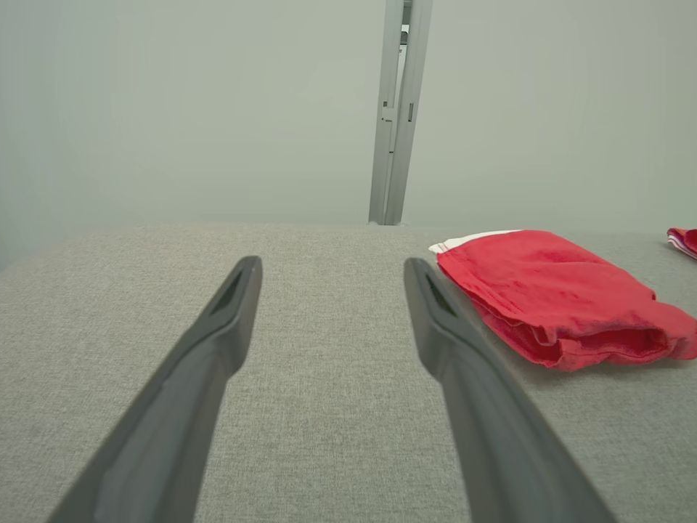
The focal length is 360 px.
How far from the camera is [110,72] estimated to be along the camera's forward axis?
0.644m

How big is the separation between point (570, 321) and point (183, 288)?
1.081 feet

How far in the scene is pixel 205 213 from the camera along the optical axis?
802 millimetres

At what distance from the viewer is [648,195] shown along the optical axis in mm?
856

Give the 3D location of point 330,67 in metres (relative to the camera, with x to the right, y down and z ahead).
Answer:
(-0.034, -0.381, 0.676)

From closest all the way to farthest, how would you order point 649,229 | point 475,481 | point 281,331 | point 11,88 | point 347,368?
point 475,481, point 347,368, point 281,331, point 11,88, point 649,229

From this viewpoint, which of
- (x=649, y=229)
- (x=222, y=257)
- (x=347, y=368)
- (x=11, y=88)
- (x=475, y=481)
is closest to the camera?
(x=475, y=481)

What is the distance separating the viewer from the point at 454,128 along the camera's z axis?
0.749 m

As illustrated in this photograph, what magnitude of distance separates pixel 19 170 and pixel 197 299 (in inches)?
30.33

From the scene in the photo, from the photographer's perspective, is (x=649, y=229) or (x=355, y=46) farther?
(x=649, y=229)

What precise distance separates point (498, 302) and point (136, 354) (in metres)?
0.291

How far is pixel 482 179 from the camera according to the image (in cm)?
81.1

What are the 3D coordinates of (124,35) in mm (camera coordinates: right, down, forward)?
(-428, -435, 615)

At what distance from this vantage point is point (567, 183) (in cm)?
82.9

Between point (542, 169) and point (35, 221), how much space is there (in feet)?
3.955

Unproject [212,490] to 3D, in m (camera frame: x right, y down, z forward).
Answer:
(-0.077, 0.130, 0.195)

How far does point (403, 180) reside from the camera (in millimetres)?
800

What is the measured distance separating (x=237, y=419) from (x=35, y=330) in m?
0.215

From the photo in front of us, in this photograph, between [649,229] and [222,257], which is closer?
[222,257]

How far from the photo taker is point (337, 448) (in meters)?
0.221

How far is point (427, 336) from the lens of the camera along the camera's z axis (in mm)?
93

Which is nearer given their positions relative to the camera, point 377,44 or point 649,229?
point 377,44

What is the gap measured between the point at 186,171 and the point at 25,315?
0.526 m
